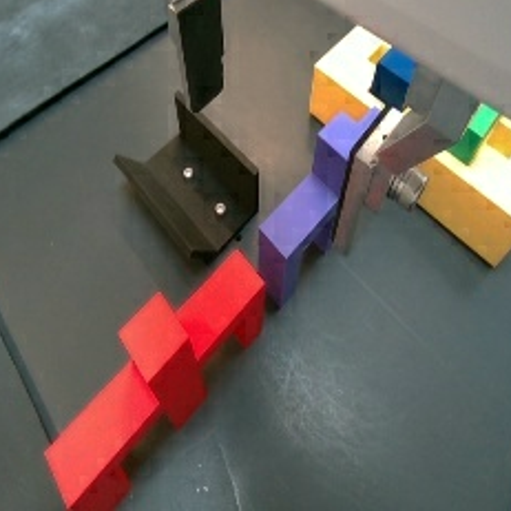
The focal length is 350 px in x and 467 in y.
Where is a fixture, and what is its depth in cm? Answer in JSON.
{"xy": [191, 184], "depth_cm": 36.5}
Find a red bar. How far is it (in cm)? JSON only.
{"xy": [164, 366], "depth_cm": 19.4}
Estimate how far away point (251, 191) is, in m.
0.335
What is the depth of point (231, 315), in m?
0.238
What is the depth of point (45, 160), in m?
0.386
